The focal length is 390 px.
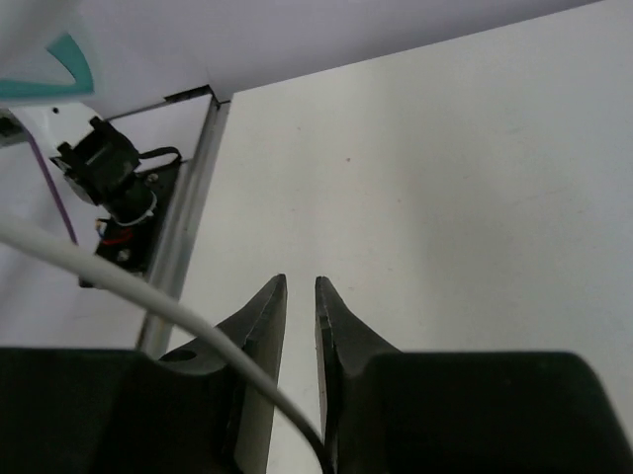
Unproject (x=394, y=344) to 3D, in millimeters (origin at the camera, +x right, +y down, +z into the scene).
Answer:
(71, 93, 355)

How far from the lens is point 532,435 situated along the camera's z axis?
0.029 m

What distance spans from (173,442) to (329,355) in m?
0.037

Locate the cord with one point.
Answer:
(100, 265)

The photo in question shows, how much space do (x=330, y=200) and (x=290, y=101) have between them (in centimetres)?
26.1

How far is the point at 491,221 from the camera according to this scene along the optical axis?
0.406 m

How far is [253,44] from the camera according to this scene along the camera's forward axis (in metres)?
0.683

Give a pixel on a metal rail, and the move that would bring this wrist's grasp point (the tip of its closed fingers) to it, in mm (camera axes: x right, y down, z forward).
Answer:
(193, 197), offset (-179, -84, 432)

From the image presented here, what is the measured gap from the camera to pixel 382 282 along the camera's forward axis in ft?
1.299

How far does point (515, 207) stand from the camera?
40.8cm

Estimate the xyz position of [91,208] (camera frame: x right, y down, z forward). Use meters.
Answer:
(-0.362, -0.055, 0.616)

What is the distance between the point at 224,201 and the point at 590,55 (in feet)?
1.779

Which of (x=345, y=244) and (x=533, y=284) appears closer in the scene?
(x=533, y=284)

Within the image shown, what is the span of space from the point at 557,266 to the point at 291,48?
0.564m

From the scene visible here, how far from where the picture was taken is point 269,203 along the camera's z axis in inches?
20.24

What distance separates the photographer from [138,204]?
52.4 centimetres

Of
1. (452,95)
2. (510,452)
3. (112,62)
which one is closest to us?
(510,452)

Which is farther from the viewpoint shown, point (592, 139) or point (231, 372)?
point (592, 139)

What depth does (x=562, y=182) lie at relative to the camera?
0.412 metres
